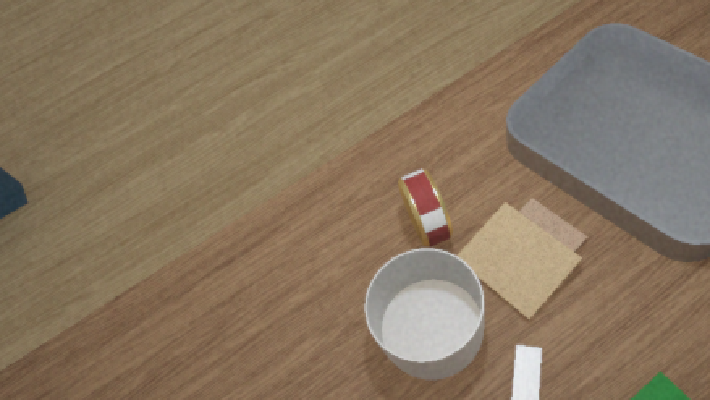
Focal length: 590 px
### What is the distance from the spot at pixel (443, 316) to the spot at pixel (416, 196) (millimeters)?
133 millimetres

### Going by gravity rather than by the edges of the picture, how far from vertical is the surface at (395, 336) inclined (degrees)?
90 degrees

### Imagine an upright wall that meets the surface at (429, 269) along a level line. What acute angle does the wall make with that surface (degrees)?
3 degrees

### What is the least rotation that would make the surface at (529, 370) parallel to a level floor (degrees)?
0 degrees

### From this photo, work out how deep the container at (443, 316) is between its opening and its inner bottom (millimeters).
69 millimetres

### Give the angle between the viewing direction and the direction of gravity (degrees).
35 degrees

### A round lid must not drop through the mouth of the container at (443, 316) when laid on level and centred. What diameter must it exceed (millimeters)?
114 millimetres

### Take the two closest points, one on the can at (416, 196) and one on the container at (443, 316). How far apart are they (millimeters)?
24 millimetres

